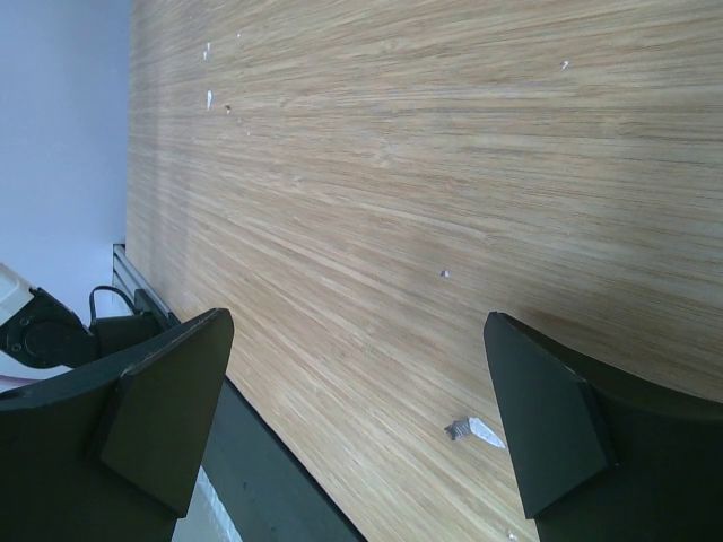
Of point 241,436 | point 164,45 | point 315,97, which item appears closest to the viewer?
point 315,97

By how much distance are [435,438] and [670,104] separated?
0.466 ft

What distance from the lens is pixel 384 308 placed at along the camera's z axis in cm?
20.6

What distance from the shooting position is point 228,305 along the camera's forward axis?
0.356m

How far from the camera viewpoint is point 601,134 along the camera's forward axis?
5.05 inches

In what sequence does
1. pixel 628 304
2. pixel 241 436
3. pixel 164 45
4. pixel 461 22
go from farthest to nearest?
pixel 164 45, pixel 241 436, pixel 461 22, pixel 628 304

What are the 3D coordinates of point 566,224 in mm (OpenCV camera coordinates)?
(63, -14, 137)

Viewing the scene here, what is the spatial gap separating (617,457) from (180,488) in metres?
0.099

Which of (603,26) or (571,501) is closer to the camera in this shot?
(571,501)

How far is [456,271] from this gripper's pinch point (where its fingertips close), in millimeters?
49

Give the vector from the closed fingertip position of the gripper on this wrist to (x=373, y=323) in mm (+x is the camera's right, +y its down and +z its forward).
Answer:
(8, 8, 64)

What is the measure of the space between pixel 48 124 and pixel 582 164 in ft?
2.496

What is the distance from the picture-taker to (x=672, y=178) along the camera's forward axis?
115 mm

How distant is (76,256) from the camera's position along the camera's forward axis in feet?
2.354

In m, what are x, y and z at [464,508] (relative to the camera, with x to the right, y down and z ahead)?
(0.040, 0.094, 0.172)

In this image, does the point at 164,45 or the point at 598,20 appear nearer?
the point at 598,20

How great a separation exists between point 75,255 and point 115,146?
0.191 metres

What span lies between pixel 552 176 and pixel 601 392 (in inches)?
3.19

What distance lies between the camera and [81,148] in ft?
2.221

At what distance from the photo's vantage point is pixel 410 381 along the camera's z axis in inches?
7.65

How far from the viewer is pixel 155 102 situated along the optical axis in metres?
0.520

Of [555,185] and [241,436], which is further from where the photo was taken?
[241,436]

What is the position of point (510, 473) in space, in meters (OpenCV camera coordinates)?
(0.052, 0.072, 0.156)

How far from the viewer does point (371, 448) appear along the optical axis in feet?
0.713

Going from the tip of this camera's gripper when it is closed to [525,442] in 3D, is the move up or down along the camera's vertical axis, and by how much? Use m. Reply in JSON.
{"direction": "down", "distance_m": 0.026}

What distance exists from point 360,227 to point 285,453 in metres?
0.163

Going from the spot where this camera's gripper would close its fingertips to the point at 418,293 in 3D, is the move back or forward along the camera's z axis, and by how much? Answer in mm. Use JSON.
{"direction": "forward", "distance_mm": 39}
